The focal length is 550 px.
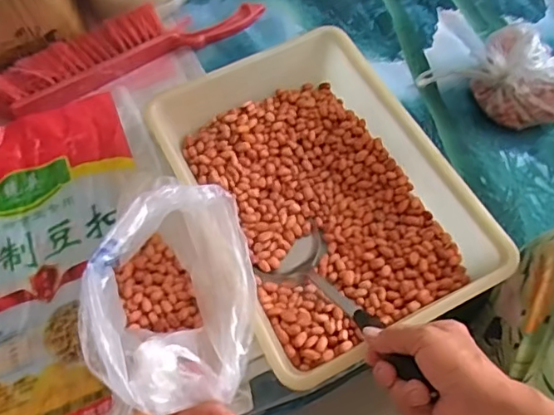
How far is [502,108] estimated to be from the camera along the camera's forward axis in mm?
706

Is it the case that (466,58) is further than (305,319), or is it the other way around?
(466,58)

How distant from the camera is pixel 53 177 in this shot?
0.70m

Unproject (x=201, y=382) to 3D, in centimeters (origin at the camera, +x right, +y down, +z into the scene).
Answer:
(-6.2, 14.4, 45.1)

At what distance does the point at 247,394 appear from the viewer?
0.56 m

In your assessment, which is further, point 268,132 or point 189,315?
point 268,132

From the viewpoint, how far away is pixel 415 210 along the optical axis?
2.091 feet

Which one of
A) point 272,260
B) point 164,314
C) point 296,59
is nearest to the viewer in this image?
point 164,314

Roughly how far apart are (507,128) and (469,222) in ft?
0.68

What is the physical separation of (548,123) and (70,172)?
2.051 ft

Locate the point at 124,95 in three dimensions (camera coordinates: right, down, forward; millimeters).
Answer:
(-209, -153, 750)

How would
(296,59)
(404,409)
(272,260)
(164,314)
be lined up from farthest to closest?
(296,59) → (272,260) → (164,314) → (404,409)

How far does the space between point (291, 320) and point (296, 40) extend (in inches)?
13.96

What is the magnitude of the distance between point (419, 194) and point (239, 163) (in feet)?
0.71

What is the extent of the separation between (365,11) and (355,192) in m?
0.32

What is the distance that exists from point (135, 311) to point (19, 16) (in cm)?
43.5

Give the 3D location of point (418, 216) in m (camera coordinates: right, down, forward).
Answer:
(0.164, 0.010, 0.634)

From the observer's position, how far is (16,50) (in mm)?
753

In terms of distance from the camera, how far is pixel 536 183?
2.183 feet

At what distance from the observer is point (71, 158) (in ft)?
2.32

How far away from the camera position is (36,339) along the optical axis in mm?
616

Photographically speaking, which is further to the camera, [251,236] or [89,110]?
[89,110]

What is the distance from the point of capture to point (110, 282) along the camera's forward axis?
1.516 ft
